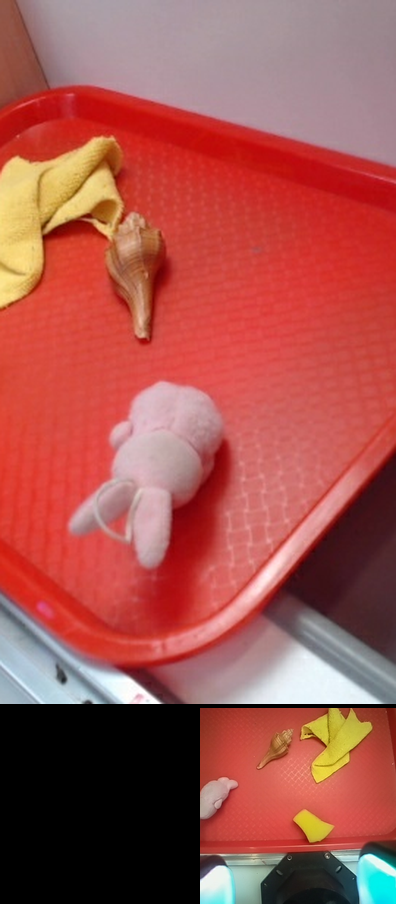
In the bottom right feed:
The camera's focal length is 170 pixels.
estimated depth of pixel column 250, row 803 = 29.7 centimeters
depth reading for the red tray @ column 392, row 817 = 31.3 centimeters
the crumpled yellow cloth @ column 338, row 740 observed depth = 29.9 centimeters
